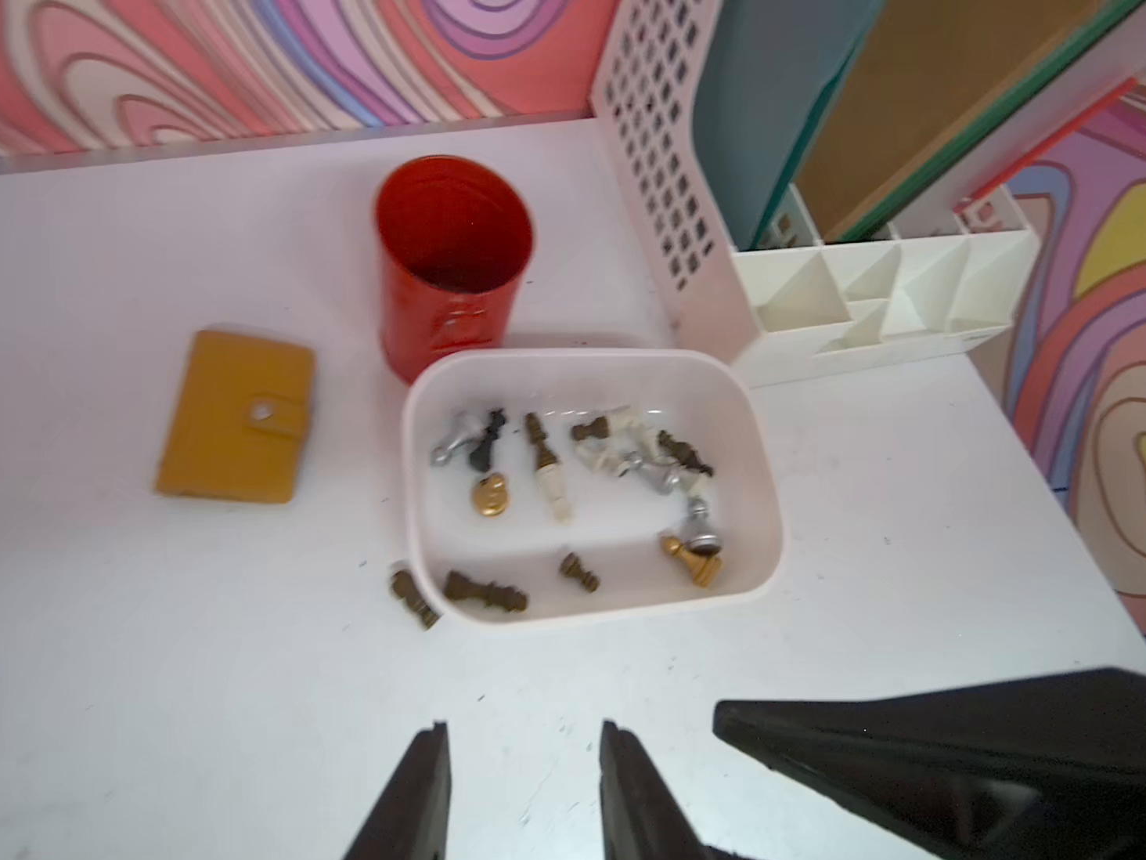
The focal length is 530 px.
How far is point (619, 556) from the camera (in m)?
0.380
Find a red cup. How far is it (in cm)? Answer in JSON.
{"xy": [452, 217], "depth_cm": 35.2}
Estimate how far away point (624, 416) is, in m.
0.411
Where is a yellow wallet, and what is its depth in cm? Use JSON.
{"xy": [238, 435], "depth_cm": 33.5}
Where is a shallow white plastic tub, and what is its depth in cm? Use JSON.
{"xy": [682, 386], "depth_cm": 40.2}
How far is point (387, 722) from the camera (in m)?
0.314
